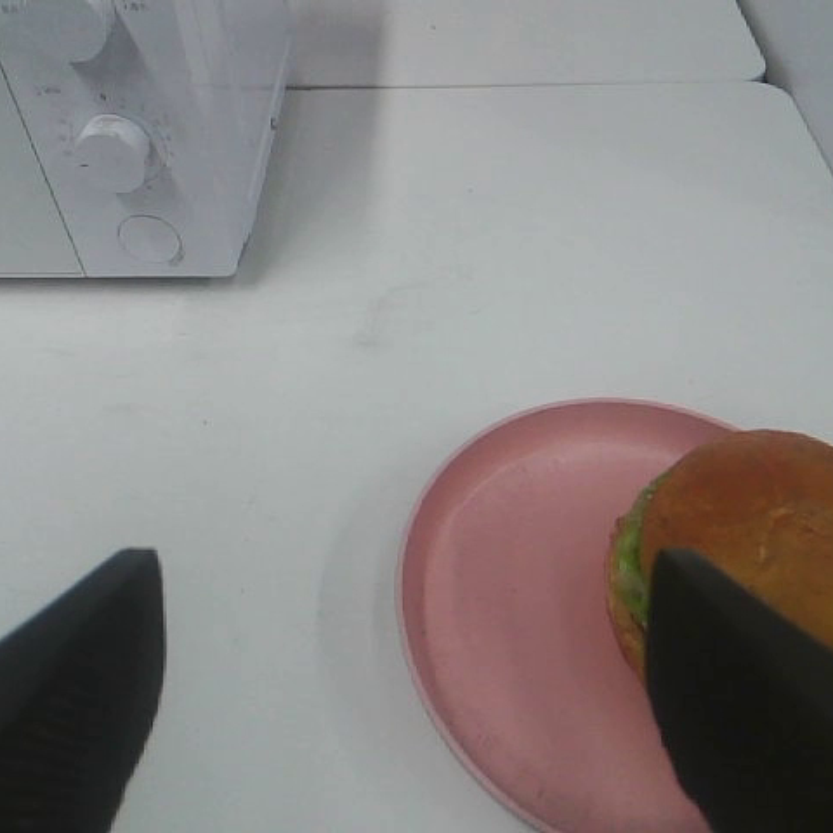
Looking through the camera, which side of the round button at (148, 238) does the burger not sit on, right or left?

left

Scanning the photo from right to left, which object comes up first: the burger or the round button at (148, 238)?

the burger

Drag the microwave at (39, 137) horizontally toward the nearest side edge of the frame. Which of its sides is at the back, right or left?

right

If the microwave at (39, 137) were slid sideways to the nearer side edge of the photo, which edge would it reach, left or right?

left

